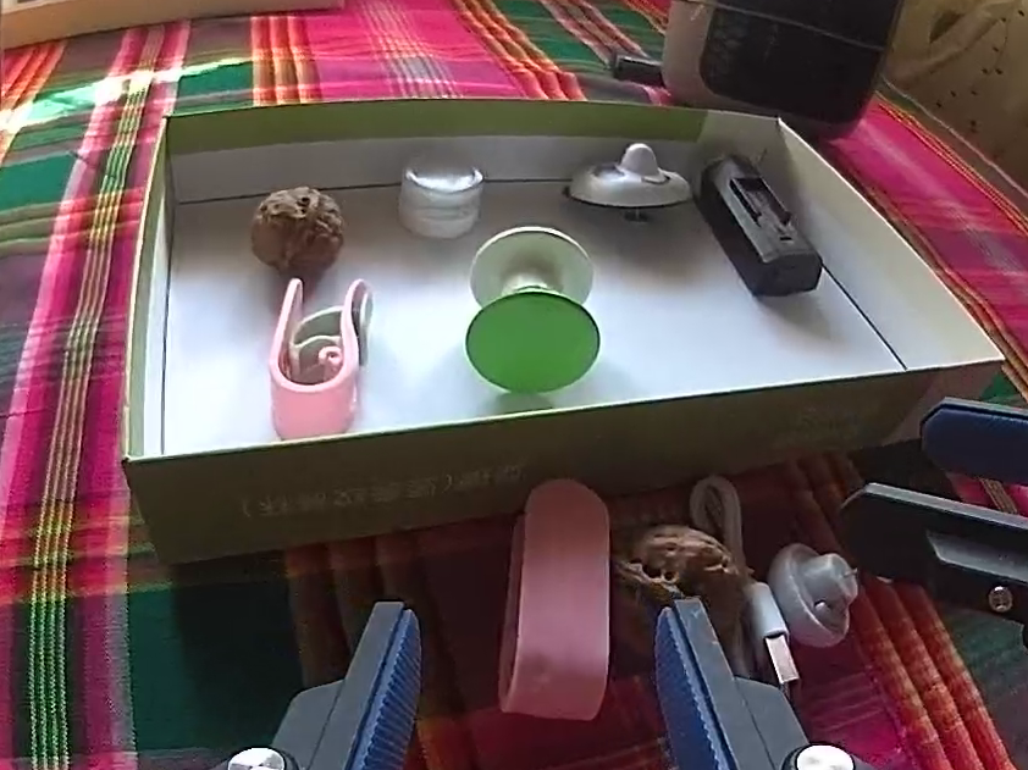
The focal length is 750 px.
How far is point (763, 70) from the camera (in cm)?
32.7
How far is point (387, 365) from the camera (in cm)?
19.7
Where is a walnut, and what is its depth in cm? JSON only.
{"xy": [297, 227], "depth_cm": 19.8}
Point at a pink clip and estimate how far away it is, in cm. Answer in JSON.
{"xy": [316, 363], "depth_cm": 17.7}
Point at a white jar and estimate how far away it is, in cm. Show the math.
Position in the image: (438, 197)
Edges: (397, 198), (480, 205)
Size in the image = sqrt((480 - 397)^2 + (205 - 198)^2) = 83 px
Real size ≈ 2.7 cm
Depth = focal length * real size / size in the image = 750 * 2.7 / 83 = 24.4 cm
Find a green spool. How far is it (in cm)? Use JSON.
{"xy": [531, 309], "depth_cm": 17.9}
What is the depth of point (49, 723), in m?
0.121
